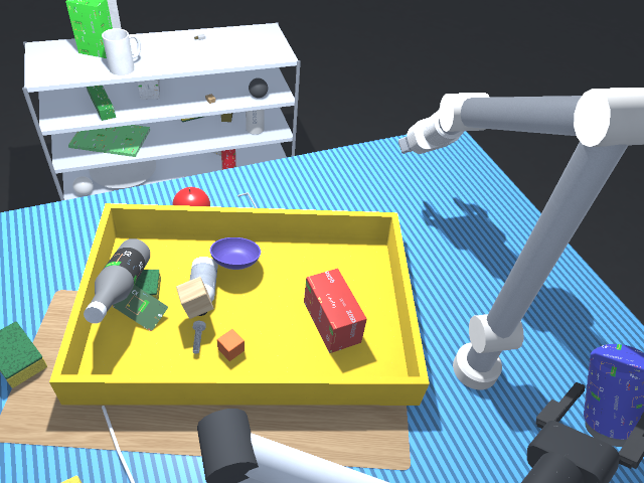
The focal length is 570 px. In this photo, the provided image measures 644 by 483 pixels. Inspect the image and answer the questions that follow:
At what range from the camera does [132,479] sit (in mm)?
857

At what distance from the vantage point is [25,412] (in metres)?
0.919

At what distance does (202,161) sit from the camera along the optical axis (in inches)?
86.32

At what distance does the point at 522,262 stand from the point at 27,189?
229.3 cm

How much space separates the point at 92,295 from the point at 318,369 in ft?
1.422

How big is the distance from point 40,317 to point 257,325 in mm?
396

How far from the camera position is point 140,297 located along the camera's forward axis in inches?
41.17

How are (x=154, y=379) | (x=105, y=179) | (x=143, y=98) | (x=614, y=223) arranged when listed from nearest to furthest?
(x=154, y=379)
(x=143, y=98)
(x=105, y=179)
(x=614, y=223)

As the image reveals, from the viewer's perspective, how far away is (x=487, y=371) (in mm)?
1003

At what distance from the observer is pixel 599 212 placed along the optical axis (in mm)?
2677

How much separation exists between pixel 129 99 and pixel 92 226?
0.848 meters

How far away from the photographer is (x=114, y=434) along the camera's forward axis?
0.902m

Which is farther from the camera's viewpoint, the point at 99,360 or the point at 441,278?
the point at 441,278

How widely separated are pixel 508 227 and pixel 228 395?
750 millimetres

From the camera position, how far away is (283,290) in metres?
1.126

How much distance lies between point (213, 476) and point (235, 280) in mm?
606

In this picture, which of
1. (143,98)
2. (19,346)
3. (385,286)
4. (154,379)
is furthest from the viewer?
(143,98)

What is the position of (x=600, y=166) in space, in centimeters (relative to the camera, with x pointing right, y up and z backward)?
(31.9, 8.6, -65.1)

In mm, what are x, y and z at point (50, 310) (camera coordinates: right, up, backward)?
(-503, -128, -1053)

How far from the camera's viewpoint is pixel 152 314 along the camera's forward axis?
41.05 inches

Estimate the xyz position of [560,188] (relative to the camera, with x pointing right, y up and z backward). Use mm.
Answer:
(296, 65, -703)

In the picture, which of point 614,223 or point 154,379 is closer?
point 154,379

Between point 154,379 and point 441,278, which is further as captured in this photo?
point 441,278
